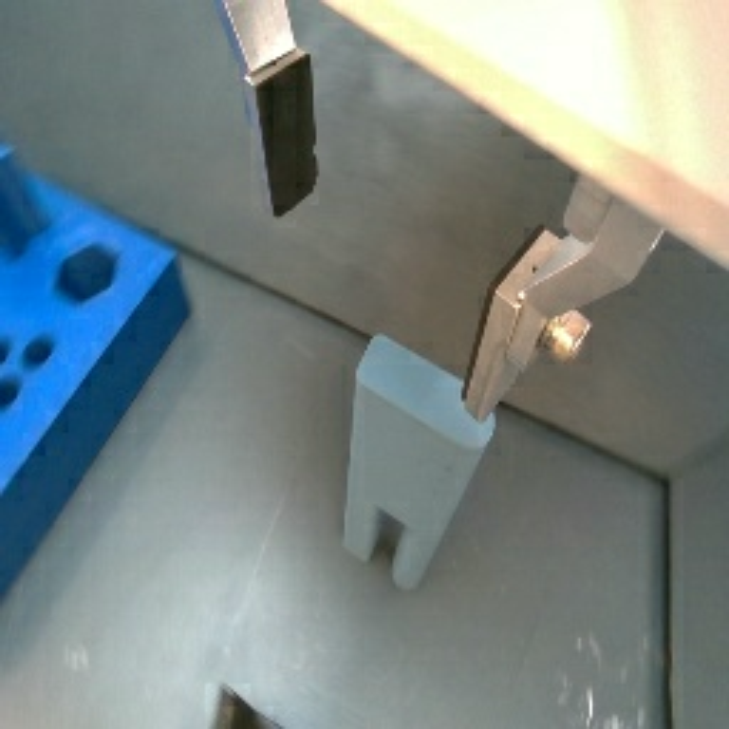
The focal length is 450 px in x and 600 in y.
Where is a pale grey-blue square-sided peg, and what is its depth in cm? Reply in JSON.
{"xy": [417, 448], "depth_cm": 17.4}
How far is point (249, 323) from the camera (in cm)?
36.4
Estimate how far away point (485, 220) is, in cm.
32.0
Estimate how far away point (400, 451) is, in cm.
18.1
